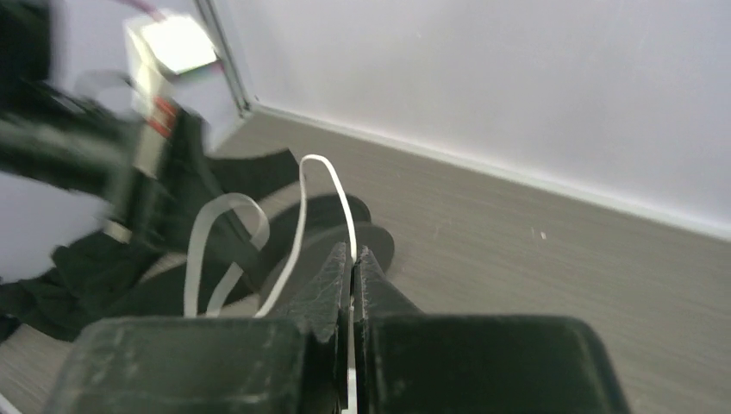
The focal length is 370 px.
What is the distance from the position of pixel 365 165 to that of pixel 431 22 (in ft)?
0.954

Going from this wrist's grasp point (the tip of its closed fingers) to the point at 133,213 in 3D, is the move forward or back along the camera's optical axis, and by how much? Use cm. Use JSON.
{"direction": "forward", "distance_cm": 9.4}

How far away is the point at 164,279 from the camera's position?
24.56 inches

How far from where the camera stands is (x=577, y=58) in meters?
0.539

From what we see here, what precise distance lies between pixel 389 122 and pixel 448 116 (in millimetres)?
138

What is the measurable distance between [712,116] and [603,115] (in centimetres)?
12.7

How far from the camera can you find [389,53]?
68.7 centimetres

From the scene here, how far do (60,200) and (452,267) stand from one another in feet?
2.366

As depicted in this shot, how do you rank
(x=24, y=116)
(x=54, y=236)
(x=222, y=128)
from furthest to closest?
(x=222, y=128) > (x=54, y=236) > (x=24, y=116)

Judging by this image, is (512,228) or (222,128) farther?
(222,128)

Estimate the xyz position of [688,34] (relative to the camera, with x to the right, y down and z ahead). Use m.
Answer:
(0.409, -0.221, 0.462)

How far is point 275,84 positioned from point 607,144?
704 millimetres

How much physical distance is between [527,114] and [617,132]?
0.139m

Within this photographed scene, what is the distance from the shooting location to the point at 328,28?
713mm

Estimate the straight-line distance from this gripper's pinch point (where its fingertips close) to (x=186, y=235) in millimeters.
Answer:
172

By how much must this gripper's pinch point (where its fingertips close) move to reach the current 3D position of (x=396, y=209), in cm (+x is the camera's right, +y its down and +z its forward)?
(6.8, -2.3, 54.1)

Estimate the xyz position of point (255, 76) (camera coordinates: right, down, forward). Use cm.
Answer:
(-25.9, -33.2, 91.1)

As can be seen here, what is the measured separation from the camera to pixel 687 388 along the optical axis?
0.462m

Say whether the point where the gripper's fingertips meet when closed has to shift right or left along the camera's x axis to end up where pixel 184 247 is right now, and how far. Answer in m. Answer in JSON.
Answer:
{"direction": "left", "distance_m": 0.125}

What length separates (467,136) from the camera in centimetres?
73.1

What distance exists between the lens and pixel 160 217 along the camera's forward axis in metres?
0.255

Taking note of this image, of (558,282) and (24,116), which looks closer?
(24,116)

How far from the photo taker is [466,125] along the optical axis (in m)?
0.715

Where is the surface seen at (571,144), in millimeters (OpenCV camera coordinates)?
(362, -116, 638)

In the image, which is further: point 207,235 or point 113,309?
point 113,309

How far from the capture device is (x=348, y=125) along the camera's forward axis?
2.838 ft

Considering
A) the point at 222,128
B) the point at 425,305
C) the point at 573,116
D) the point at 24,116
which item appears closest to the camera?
the point at 24,116
